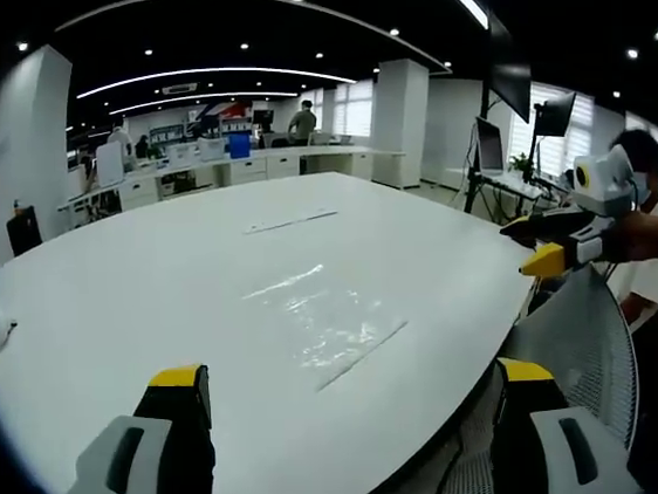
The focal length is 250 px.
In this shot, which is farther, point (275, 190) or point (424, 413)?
point (275, 190)

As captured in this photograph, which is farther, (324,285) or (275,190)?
(275,190)

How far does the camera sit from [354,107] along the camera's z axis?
5.398 metres

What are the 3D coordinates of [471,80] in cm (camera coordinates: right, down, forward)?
(272.0, -333.8, 346.4)

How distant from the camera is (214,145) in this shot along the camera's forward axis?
229.9 cm

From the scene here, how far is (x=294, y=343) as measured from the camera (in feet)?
1.008

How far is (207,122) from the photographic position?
4970mm

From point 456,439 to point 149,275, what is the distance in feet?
1.942

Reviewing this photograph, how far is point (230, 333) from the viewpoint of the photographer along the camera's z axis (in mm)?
315

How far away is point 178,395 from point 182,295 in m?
0.373

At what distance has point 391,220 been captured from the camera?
725 mm

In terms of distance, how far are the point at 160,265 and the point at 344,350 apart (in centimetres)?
44.1

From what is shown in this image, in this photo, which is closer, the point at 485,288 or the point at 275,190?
the point at 485,288

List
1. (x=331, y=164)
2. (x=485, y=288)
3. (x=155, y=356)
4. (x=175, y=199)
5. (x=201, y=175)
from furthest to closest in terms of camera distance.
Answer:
1. (x=201, y=175)
2. (x=331, y=164)
3. (x=175, y=199)
4. (x=485, y=288)
5. (x=155, y=356)

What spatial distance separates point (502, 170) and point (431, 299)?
0.996 m

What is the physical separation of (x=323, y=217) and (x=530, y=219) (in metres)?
0.565

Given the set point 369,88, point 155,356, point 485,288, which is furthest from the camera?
point 369,88

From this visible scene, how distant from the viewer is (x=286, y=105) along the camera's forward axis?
5.958 metres

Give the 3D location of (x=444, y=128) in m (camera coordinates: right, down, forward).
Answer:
(2.291, -2.435, 4.225)

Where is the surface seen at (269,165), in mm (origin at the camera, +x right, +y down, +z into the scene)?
(-635, -860, 2489)

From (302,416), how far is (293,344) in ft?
0.344

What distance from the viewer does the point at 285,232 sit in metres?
0.628

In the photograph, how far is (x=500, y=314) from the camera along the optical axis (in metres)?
0.340
